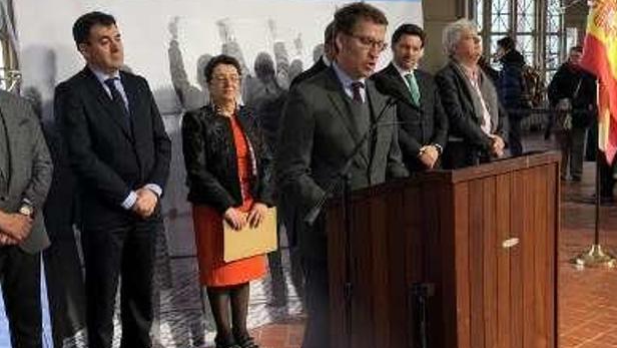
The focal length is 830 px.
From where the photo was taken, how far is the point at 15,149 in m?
3.37

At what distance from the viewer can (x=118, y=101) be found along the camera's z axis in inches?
147

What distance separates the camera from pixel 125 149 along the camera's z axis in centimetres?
374

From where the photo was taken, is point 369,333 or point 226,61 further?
point 226,61

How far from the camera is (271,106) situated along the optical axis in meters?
4.72

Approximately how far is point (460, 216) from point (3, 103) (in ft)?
6.29

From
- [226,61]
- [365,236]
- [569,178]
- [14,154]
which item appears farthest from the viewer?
[569,178]

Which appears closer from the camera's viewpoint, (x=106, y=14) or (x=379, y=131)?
(x=379, y=131)

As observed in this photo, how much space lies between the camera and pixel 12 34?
3.69 m

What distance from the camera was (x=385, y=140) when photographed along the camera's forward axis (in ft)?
9.79

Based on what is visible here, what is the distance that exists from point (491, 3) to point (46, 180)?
14.0 meters

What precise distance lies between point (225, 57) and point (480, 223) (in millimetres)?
1966

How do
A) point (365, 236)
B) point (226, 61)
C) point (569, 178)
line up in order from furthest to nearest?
point (569, 178), point (226, 61), point (365, 236)

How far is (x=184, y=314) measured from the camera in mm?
4475

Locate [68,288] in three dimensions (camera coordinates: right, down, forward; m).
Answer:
(-1.11, 0.53, 3.94)

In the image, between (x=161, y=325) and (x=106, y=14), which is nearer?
(x=106, y=14)

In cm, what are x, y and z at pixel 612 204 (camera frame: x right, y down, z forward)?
(315, 31, 847)

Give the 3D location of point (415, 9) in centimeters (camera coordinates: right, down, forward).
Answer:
(67, -104, 528)

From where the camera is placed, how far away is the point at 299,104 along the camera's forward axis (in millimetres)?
2793

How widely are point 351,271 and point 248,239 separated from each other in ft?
5.15

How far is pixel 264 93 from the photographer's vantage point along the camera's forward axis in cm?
467

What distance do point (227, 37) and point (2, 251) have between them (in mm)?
1682

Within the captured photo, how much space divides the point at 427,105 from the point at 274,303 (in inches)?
57.8
